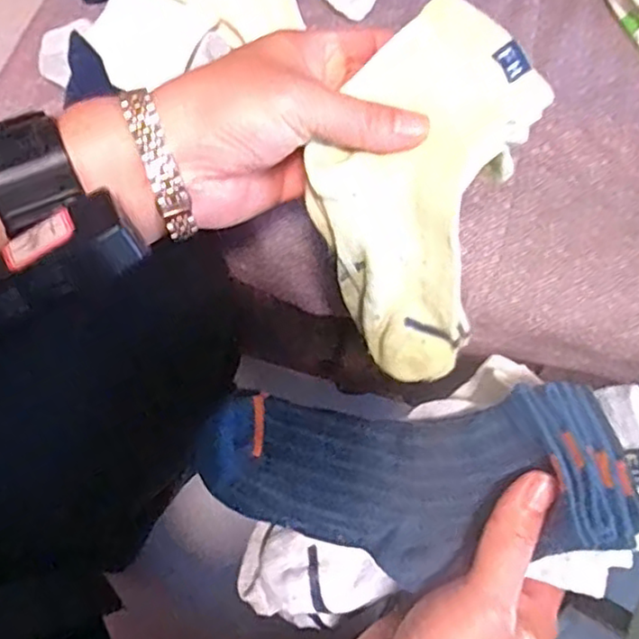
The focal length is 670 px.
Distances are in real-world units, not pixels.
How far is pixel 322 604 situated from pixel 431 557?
0.08 metres

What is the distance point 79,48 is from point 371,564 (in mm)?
389

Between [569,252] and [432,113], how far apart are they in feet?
0.60

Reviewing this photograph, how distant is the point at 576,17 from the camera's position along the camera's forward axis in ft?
1.72

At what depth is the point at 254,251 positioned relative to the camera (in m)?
0.47

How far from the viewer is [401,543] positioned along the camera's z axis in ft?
1.05

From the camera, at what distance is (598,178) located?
0.46 meters

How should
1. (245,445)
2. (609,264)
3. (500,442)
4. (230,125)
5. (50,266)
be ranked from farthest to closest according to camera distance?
(609,264) → (245,445) → (500,442) → (230,125) → (50,266)

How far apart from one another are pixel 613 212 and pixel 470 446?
0.23m

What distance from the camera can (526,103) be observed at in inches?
12.14

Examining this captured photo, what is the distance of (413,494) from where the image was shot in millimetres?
323

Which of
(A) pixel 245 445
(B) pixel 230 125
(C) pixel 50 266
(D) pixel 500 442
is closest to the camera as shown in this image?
(C) pixel 50 266

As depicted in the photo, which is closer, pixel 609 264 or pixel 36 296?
pixel 36 296

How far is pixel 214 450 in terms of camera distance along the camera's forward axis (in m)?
0.34

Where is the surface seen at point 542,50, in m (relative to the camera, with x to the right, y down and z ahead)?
(0.167, -0.202, 0.506)

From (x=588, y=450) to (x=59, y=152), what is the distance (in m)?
0.26

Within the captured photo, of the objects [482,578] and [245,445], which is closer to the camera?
[482,578]

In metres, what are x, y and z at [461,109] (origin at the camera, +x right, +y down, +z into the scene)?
(0.064, -0.095, 0.302)

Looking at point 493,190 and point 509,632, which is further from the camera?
point 493,190

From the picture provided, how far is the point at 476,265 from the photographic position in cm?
43.5

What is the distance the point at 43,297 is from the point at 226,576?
23.29 inches

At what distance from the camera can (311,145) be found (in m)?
0.30

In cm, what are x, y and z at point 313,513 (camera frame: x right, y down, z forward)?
(-0.3, 9.5, 32.9)
